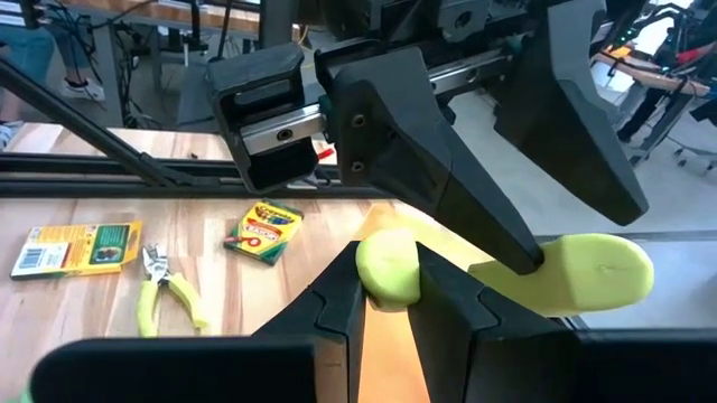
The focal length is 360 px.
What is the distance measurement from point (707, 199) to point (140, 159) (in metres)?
4.303

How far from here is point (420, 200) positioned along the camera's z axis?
135 mm

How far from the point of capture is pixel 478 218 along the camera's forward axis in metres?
0.114

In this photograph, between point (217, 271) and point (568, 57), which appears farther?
point (217, 271)

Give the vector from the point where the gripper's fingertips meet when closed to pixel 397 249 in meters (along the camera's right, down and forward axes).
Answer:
(-0.001, -0.006, -0.024)

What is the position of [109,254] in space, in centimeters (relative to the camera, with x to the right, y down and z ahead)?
(-28.3, 6.6, 41.5)

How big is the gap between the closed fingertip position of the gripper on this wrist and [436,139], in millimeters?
40

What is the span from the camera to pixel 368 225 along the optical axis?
0.487 m

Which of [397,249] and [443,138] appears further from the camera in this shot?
[443,138]

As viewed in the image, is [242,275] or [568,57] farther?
[242,275]

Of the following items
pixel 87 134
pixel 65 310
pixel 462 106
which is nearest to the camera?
pixel 65 310

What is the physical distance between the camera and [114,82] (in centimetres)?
130.2

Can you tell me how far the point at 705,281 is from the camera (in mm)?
2196

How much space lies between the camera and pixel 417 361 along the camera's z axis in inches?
16.16

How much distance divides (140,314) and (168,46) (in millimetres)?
2385

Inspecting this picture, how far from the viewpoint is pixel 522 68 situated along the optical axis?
0.144 meters

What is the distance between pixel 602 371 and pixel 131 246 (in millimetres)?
495

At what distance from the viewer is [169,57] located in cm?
233.5

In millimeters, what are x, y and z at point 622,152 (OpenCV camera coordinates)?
(88, -15, 119)

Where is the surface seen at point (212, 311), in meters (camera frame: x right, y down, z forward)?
(-0.158, 0.125, 0.399)

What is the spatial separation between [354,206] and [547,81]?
481mm

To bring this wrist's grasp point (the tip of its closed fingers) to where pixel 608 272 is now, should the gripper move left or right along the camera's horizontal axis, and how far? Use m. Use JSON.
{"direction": "right", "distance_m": 0.047}

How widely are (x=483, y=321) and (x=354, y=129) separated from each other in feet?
0.262

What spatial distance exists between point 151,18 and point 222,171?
3.263 ft

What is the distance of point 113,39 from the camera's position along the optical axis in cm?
124.5

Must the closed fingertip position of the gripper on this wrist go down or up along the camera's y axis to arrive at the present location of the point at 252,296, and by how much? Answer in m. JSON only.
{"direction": "down", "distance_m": 0.097}

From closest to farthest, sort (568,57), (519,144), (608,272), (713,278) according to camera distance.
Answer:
(608,272), (568,57), (519,144), (713,278)
